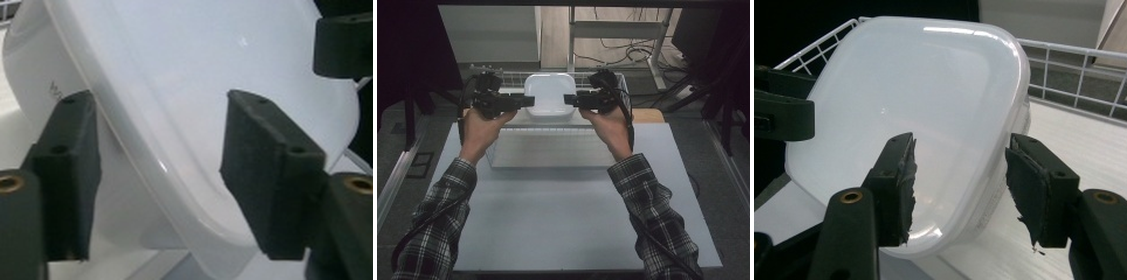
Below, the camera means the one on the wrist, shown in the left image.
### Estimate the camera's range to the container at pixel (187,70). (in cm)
16.8 cm

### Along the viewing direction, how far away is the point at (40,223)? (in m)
0.062 m

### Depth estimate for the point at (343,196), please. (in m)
0.076 m

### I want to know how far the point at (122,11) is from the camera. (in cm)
14.8 cm

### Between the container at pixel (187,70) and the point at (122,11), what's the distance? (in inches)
1.5 in

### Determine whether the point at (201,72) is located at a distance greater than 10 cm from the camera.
yes

